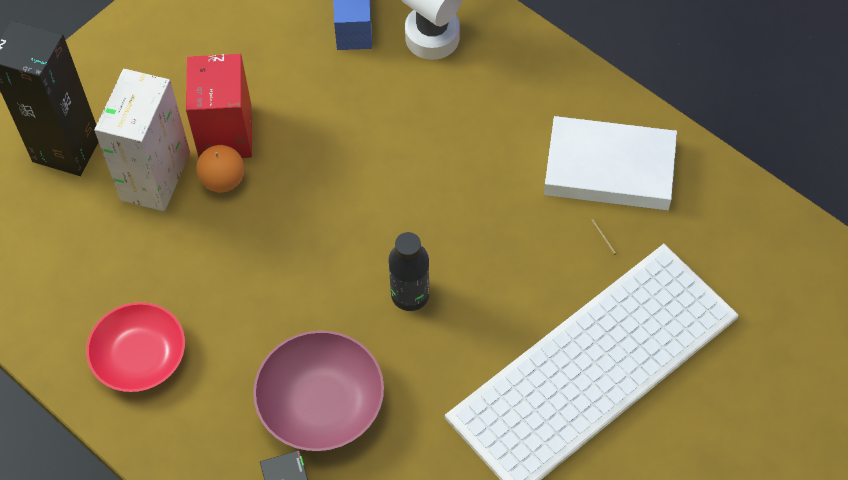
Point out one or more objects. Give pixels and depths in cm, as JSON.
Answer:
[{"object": "bowl", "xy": [318, 390], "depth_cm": 179.7}, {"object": "keyboard", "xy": [591, 368], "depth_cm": 179.2}]

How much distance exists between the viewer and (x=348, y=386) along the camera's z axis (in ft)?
5.901

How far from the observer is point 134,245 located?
1.901 metres

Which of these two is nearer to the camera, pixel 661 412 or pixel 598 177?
pixel 661 412

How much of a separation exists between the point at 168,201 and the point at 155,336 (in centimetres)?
19.2

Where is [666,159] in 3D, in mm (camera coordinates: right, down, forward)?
(309, -103, 1919)

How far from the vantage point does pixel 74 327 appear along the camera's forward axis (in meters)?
1.846

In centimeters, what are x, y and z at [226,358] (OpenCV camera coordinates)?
(-23.9, 14.4, 182.3)

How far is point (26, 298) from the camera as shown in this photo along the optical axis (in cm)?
186.6

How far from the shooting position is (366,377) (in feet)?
5.877

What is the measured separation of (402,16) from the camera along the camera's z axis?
6.793ft

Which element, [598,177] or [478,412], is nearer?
[478,412]

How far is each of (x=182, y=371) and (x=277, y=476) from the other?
198mm

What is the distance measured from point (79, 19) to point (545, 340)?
1402 mm

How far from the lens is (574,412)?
176.5 centimetres

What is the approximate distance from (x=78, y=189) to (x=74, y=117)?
0.353 ft

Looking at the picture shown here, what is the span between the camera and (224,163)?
1.894 meters
